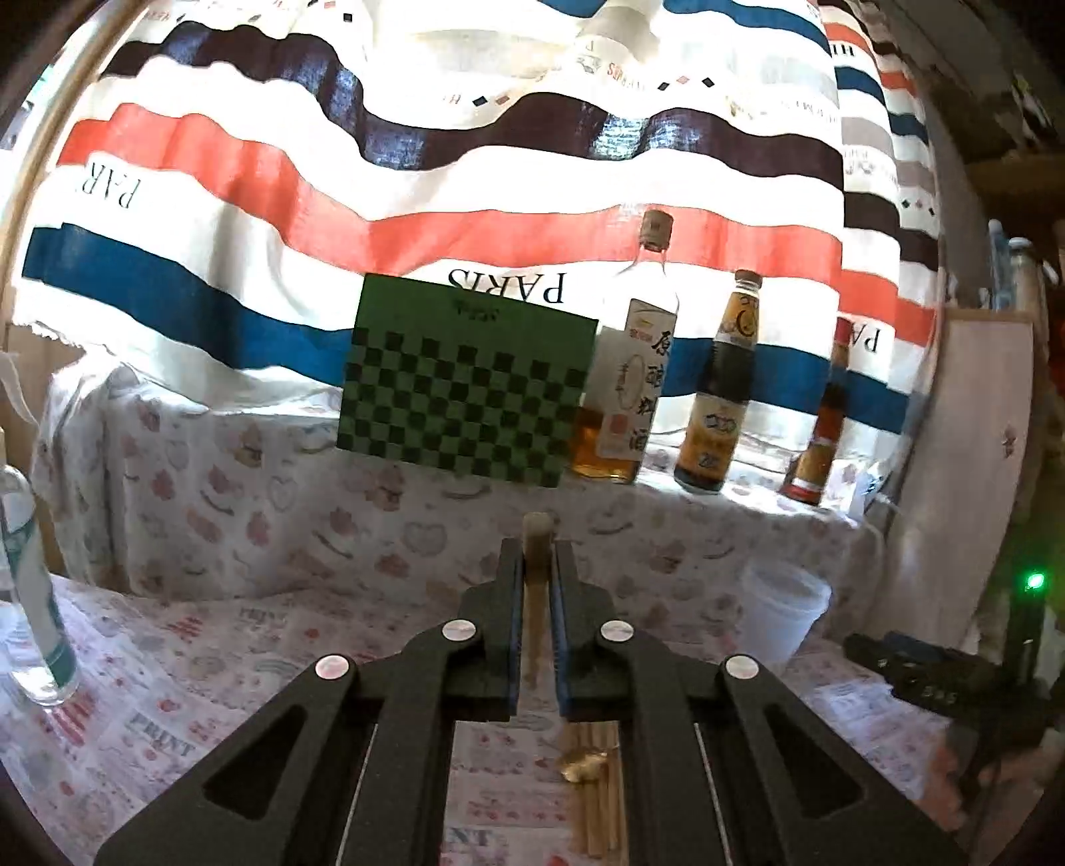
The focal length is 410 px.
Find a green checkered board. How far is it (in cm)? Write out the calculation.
Position in the image: (452, 389)
Endpoints: (349, 358), (576, 406)
Size in the image = √((576 − 349)² + (406 − 358)²) = 232 px
Real size ≈ 16.9 cm
Depth = focal length × real size ÷ size in the image = 410 × 16.9 ÷ 232 = 29.9 cm
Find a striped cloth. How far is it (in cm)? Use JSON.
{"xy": [253, 157], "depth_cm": 23.0}
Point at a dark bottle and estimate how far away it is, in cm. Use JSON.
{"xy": [723, 398], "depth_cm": 38.4}
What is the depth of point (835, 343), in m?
0.41
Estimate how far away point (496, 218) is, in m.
0.34
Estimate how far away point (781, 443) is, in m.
0.37
